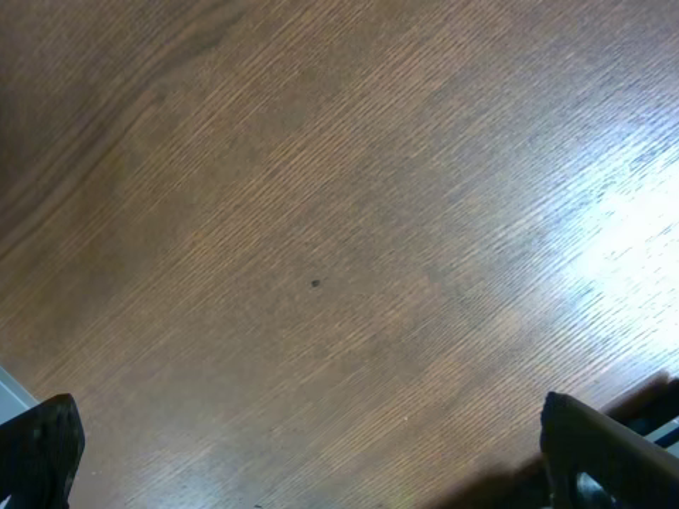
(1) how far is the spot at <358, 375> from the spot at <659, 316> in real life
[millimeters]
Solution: 176 millimeters
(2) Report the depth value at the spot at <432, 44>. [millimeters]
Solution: 246 millimeters
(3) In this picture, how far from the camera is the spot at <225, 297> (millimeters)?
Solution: 277 millimeters
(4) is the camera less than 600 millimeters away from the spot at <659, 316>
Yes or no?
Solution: Yes
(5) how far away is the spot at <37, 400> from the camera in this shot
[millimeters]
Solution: 294 millimeters
